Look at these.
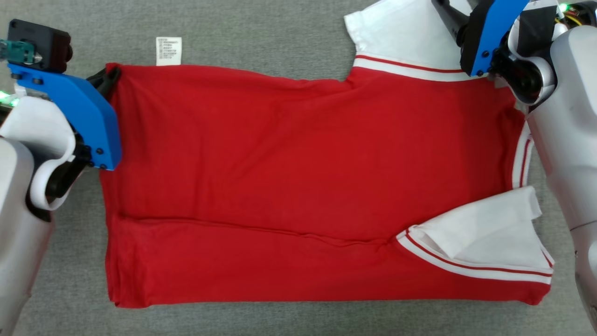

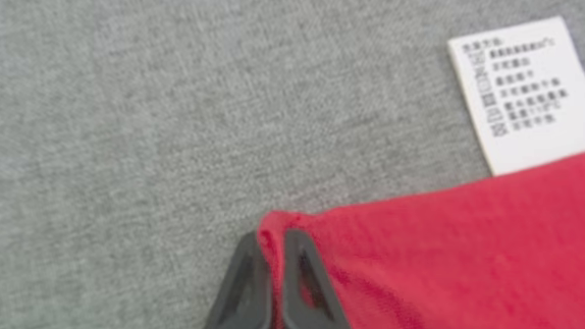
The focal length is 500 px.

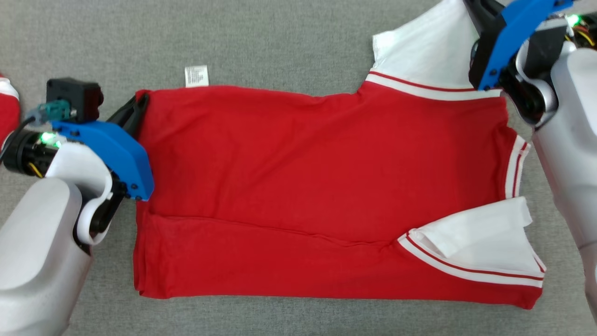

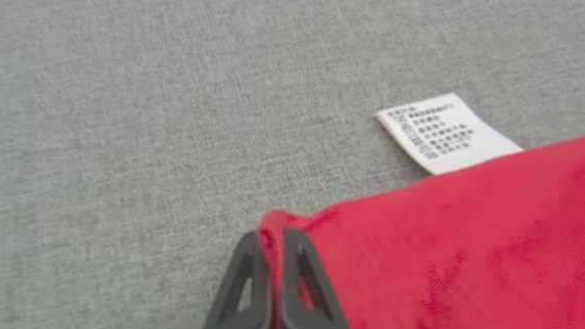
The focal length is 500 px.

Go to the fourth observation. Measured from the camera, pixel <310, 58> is 6.1in away.
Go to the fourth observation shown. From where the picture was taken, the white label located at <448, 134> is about 5.5in away.
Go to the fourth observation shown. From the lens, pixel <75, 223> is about 4.9in away.
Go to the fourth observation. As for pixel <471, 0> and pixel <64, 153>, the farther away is pixel <471, 0>.
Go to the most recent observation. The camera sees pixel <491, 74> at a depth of 5.9in.
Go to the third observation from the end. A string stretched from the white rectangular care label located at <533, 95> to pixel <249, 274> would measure 2.6in.
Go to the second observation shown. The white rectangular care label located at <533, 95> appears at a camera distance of 4.0in.
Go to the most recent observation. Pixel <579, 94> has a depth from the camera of 5.8in.
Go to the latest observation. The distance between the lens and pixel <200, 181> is 5.1in.
